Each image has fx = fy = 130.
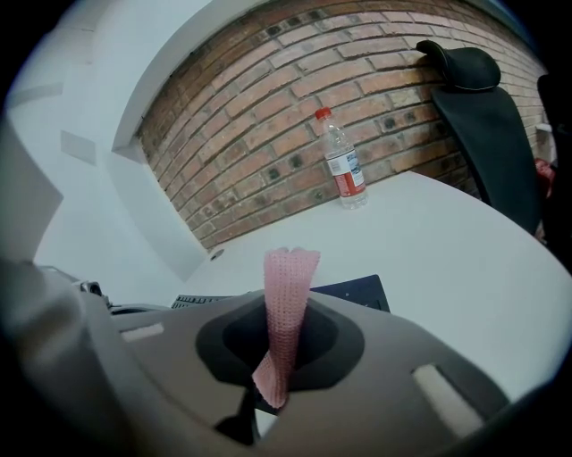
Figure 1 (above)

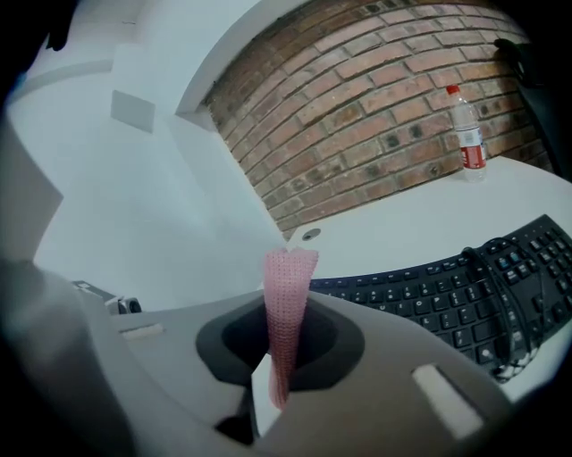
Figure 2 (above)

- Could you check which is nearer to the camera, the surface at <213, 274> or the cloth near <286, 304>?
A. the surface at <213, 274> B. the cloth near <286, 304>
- B
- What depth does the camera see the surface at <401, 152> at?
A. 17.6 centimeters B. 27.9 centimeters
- B
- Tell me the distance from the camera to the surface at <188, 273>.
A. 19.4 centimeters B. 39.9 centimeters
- B
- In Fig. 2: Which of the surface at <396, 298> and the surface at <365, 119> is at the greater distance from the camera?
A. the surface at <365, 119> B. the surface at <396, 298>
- A
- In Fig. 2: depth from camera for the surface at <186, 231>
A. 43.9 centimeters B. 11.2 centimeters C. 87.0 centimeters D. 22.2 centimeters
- A
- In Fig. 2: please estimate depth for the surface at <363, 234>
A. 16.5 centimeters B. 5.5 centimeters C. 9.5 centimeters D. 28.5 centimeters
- D
